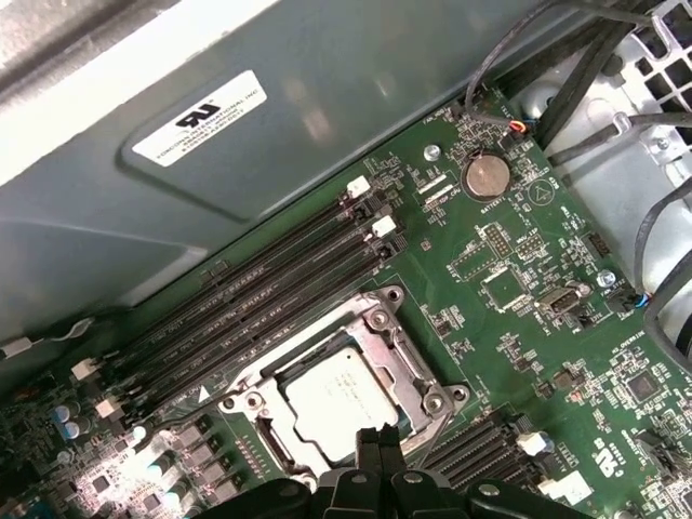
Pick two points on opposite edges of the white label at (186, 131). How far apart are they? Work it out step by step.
Physical span: about 3.0 cm
Edges: (147, 158), (258, 83)
Span in the image = sqrt((258 - 147)^2 + (158 - 83)^2) = 134 px
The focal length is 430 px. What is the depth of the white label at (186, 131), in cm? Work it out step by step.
Distance from the camera = focal length * physical span / span in the image = 430 * 3.0 / 134 = 9.6 cm
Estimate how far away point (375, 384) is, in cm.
19.4
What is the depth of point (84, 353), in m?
0.206
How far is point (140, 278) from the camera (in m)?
0.180
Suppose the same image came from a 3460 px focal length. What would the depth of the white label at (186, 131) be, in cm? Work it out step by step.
Distance from the camera = focal length * physical span / span in the image = 3460 * 3.0 / 134 = 77.5 cm
